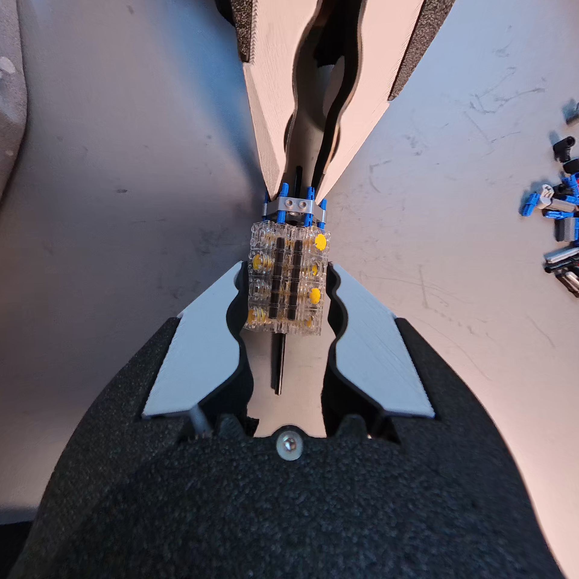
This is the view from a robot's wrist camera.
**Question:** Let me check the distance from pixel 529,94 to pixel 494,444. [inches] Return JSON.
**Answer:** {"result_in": 9.8}

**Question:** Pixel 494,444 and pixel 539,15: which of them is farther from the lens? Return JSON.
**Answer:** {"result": "pixel 539,15"}

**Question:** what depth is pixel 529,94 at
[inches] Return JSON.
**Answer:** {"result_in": 6.9}

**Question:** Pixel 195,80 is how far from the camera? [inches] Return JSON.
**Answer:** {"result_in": 6.5}

